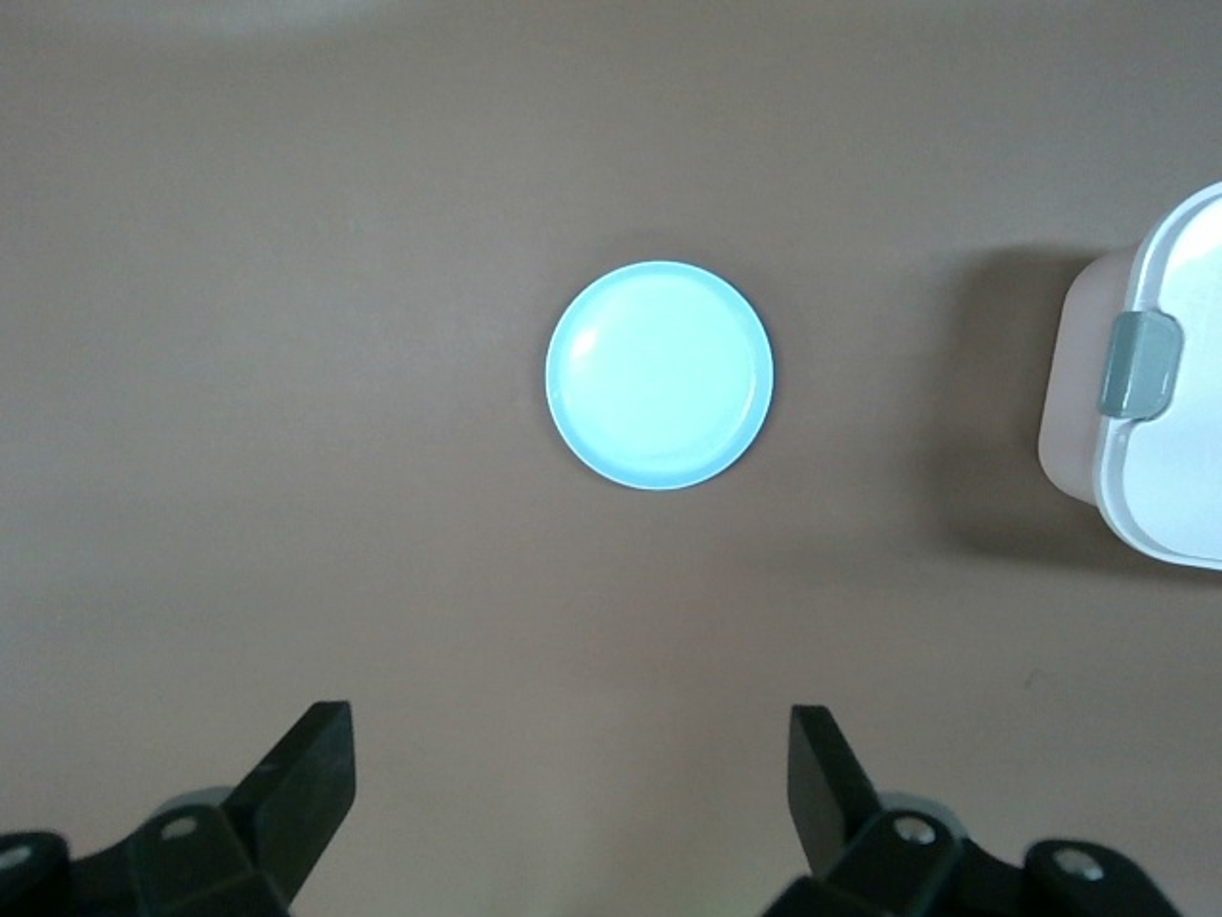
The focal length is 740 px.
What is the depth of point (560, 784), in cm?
67.4
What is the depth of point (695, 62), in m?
0.59
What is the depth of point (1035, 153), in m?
0.58
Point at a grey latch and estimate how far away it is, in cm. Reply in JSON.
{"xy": [1140, 365], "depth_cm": 44.7}
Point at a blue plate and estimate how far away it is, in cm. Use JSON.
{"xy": [659, 377], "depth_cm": 61.2}
